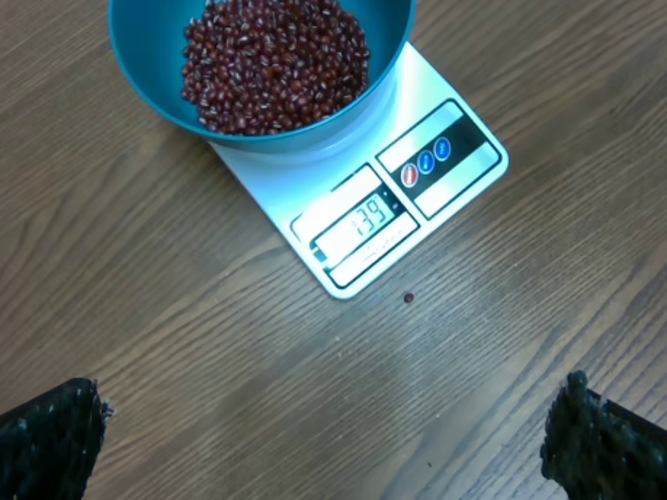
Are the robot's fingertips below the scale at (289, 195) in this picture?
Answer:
yes
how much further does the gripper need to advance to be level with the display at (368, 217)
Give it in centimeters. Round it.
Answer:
21 cm
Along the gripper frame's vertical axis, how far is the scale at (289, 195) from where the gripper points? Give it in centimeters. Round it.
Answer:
4 cm down
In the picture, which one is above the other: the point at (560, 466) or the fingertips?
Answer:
the fingertips
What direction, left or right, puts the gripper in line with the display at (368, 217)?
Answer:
right
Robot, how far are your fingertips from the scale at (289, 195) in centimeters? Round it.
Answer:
23 cm
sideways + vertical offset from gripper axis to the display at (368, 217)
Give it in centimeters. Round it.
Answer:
2 cm right, 5 cm down
